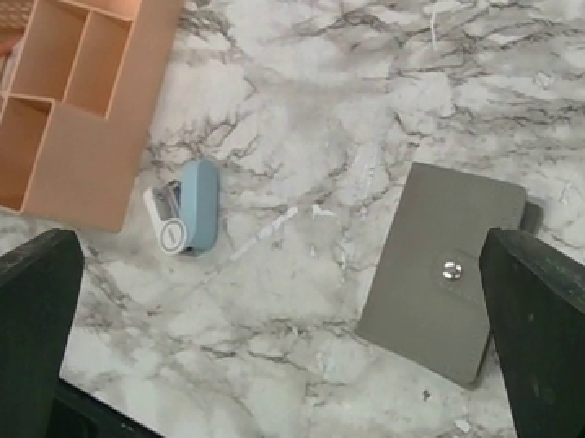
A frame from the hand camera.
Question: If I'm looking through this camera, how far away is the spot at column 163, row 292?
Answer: approx. 523 mm

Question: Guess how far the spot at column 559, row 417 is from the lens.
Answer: approx. 110 mm

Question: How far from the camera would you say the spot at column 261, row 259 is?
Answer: approx. 475 mm

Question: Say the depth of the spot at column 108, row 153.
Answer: approx. 535 mm

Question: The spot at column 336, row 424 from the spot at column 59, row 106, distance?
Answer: approx. 283 mm

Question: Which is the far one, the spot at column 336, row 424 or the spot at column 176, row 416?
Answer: the spot at column 176, row 416

